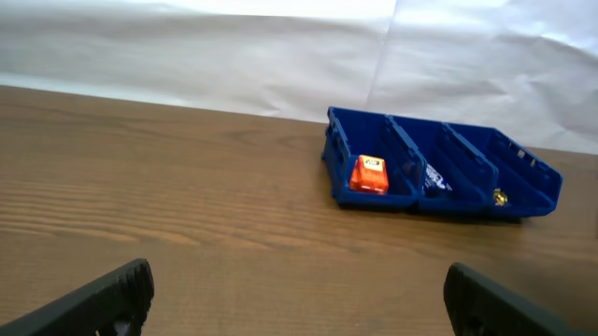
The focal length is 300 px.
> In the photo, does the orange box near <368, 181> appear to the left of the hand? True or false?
false
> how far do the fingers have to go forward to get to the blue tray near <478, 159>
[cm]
30.5
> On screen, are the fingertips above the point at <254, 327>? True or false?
true
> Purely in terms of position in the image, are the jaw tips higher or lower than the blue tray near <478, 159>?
lower
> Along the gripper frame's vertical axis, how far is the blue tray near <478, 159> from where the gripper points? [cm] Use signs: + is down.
9.2
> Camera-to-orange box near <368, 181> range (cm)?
38.5
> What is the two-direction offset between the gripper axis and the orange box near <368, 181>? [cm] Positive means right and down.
[7.9, 11.3]
